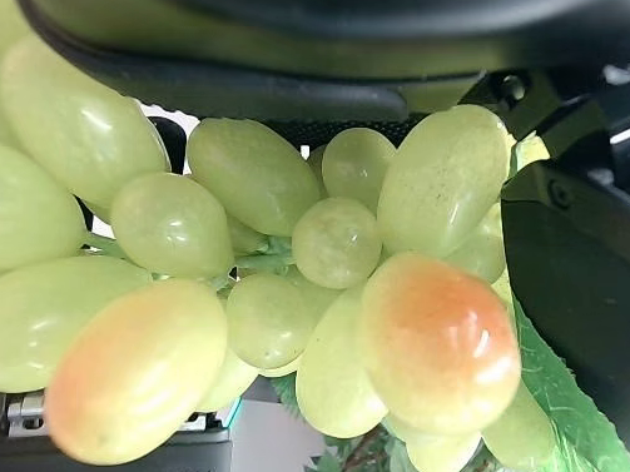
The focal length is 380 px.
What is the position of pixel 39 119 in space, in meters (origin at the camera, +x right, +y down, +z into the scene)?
(-0.054, -0.023, 0.084)

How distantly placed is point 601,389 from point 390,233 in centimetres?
5.0

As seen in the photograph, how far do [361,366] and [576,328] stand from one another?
0.04 m

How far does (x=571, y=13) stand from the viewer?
0.138 feet

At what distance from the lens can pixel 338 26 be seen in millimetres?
47

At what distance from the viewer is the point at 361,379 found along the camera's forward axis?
0.08 metres

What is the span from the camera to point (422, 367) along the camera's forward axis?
63mm

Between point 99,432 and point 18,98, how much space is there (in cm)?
6.7

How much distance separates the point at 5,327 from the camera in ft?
0.28

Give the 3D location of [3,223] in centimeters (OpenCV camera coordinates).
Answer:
(-6.4, -0.2, 8.6)

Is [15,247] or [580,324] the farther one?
[15,247]

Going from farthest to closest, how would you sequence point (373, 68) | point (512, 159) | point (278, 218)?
1. point (278, 218)
2. point (512, 159)
3. point (373, 68)

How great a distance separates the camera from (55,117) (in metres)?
0.08

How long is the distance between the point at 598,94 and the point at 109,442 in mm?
101

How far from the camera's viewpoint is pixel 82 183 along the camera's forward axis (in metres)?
0.09

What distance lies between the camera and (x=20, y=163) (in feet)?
0.29

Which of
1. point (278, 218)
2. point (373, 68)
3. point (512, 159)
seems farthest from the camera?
point (278, 218)

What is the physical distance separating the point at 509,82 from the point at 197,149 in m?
0.07

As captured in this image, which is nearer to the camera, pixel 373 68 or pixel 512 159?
pixel 373 68

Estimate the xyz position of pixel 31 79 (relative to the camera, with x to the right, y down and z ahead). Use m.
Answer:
(-0.054, -0.030, 0.081)

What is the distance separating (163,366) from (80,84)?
0.192 feet

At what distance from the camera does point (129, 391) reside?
3.02 inches
